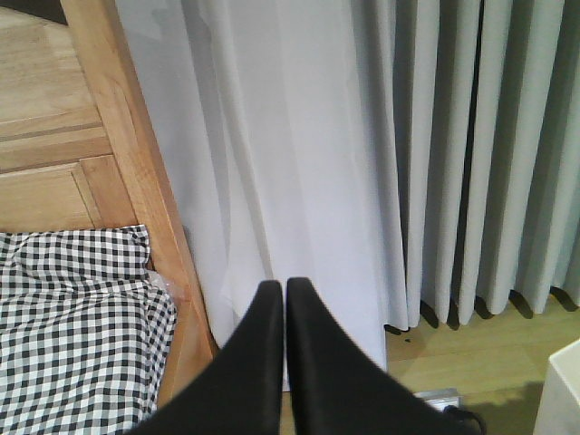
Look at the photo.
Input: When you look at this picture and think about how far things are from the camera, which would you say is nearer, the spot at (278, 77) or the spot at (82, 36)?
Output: spot at (82, 36)
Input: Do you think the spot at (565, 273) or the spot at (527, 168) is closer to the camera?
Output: spot at (527, 168)
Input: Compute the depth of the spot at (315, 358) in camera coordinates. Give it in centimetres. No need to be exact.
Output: 8
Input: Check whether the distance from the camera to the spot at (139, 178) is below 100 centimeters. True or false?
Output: true
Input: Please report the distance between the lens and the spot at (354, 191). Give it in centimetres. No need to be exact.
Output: 93
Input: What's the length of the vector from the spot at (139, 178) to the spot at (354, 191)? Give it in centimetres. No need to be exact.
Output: 42
